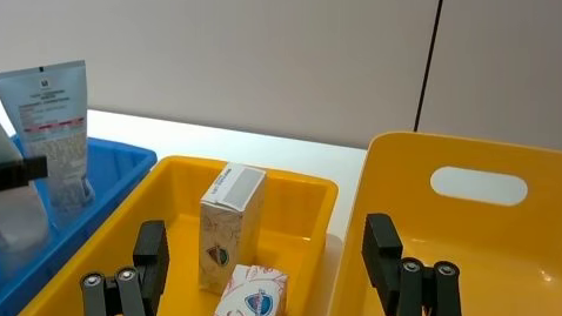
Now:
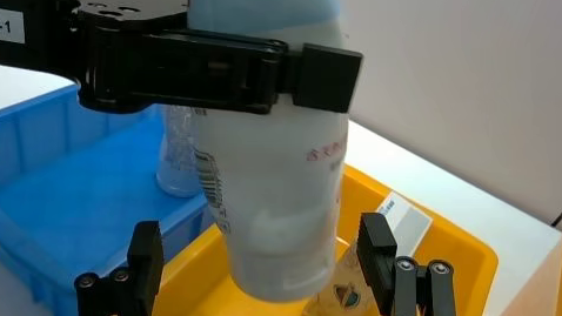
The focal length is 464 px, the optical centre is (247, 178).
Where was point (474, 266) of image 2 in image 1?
[319, 200]
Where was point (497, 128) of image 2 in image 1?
[329, 95]
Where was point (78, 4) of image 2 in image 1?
moved
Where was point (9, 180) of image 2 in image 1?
out of view
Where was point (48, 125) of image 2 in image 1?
out of view
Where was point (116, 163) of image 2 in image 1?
hidden
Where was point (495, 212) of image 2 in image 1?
[354, 161]
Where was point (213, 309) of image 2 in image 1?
hidden
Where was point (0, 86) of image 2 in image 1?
out of view
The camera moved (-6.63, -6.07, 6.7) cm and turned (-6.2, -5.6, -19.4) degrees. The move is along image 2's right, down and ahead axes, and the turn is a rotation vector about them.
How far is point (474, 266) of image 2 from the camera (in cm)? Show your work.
Match in image 1: (319, 200)
Lens distortion: small
With the camera's turn undone = (319, 200) rotated by (6.2, 5.6, 19.4) degrees = (362, 181)
Shift in x = 362 − 474 = -112 px
Pixels from centre = 362 − 247 = 115 px
Depth = (focal length × move right − pixels from centre × move ahead) / shift = (464 × (-6.63) − 115 × 6.7) / (-112) = (-3076.32 − 770.5) / (-112) = -3846.82 / (-112) = 34.3 cm
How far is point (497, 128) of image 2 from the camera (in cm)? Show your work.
Match in image 1: (329, 95)
Lens distortion: small
With the camera's turn undone = (329, 95) rotated by (6.2, 5.6, 19.4) degrees = (411, 82)
Shift in x = 411 − 497 = -86 px
Pixels from centre = 411 − 247 = 164 px
Depth = (focal length × move right − pixels from centre × move ahead) / shift = (464 × (-6.63) − 164 × 6.7) / (-86) = (-3076.32 − 1098.8) / (-86) = -4175.12 / (-86) = 48.5 cm
